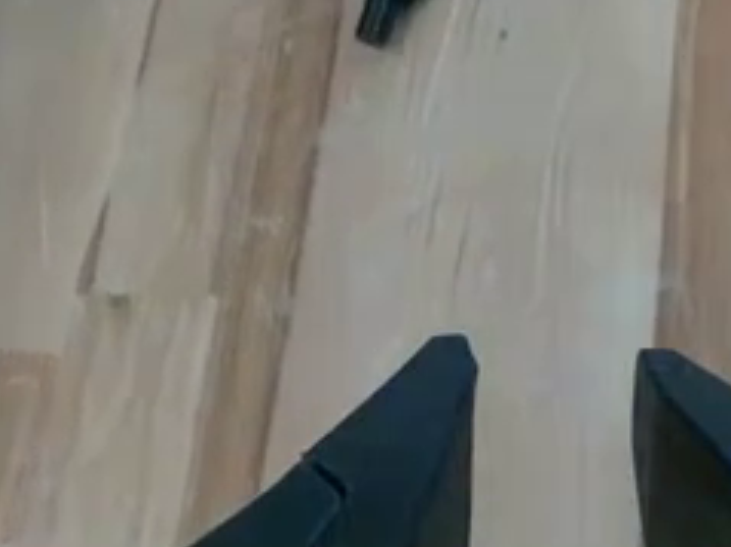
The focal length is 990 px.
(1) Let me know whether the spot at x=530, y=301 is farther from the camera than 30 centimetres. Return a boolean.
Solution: False
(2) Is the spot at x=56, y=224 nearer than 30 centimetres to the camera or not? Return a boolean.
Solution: True
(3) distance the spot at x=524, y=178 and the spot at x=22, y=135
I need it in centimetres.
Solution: 14.3 centimetres.
